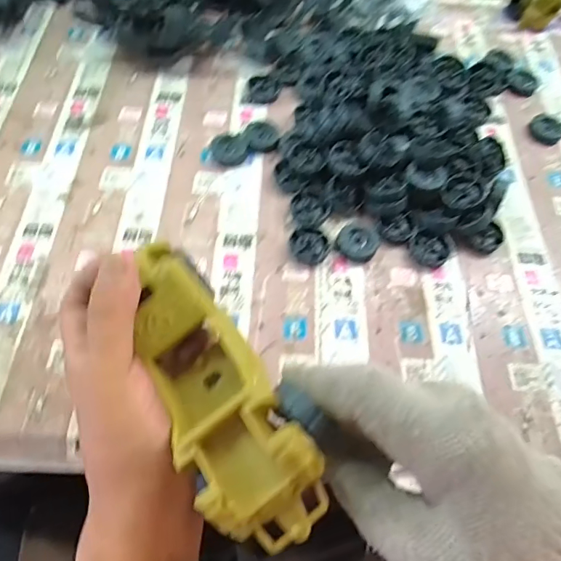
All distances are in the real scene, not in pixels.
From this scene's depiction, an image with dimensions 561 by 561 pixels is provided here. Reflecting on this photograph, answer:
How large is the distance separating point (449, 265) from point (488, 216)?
2.27 inches

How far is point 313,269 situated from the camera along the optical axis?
419mm

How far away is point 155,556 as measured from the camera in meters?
0.21

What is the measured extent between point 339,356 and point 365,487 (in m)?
0.17

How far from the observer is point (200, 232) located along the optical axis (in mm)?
434

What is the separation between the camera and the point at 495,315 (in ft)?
1.36

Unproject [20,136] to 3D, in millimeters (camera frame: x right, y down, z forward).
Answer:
(-279, -155, 482)

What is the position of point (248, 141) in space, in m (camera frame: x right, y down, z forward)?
(-0.034, -0.146, 0.472)

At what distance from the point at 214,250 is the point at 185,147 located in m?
0.14

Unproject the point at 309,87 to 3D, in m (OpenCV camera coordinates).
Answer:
(0.033, -0.219, 0.511)

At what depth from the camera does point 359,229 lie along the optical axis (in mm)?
430

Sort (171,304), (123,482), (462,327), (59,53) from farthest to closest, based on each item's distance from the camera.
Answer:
(59,53), (462,327), (171,304), (123,482)

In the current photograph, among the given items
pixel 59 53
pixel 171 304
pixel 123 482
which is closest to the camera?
pixel 123 482

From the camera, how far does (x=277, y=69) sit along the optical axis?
1.745 ft

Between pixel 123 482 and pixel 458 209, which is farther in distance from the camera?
pixel 458 209

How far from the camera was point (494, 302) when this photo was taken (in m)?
0.42

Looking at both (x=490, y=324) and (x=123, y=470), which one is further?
(x=490, y=324)

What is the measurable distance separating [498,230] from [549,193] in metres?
0.10

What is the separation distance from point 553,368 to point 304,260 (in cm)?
24.0

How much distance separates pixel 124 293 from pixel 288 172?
26.4 centimetres

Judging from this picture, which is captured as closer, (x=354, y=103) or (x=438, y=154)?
(x=438, y=154)

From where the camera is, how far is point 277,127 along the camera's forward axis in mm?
489

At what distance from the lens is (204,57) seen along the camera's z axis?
21.69 inches
